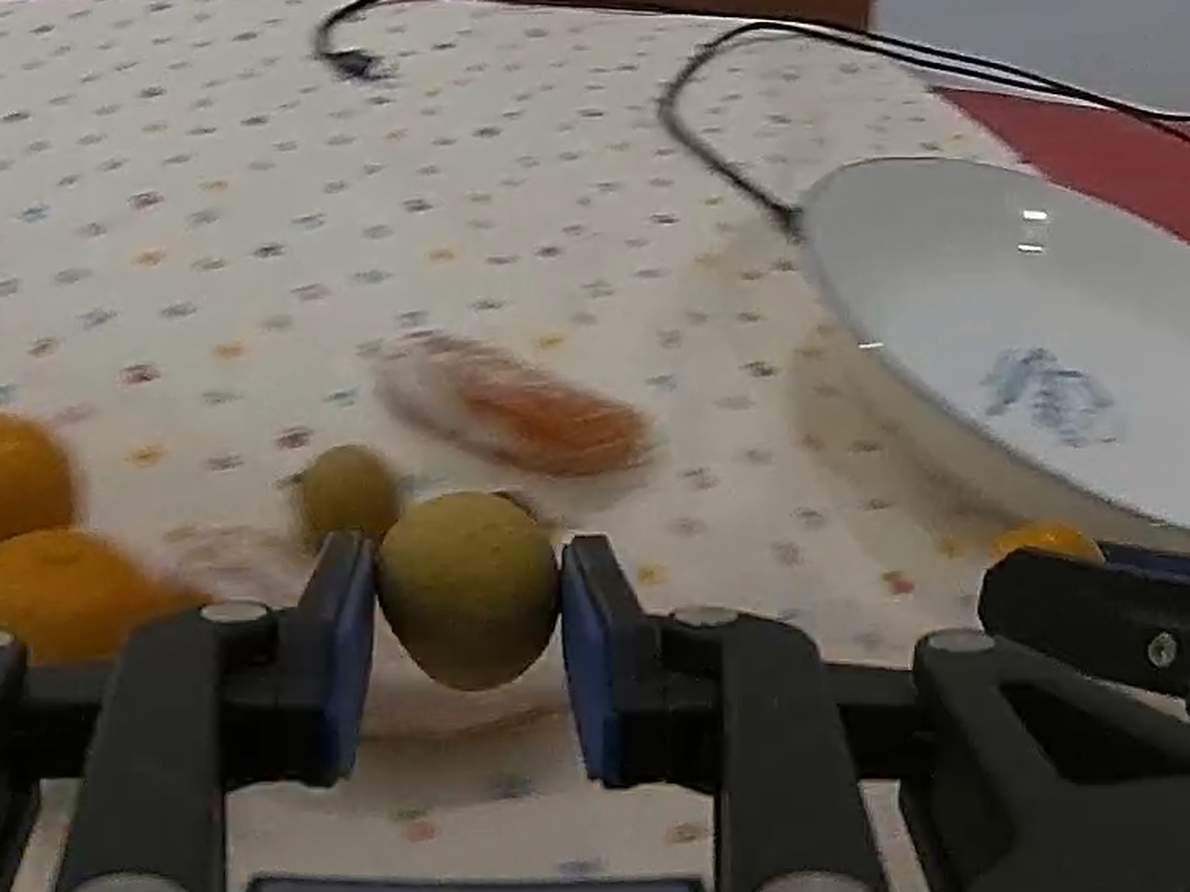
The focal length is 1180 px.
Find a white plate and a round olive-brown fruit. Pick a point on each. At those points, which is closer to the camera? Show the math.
White plate: pixel (1094, 375), depth: about 35.0 cm
Round olive-brown fruit: pixel (465, 559), depth: about 13.2 cm
Compare the depths: 13.2 < 35.0
Answer: round olive-brown fruit
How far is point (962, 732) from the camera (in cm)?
7.9
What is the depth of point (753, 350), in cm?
33.7
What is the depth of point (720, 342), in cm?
33.6
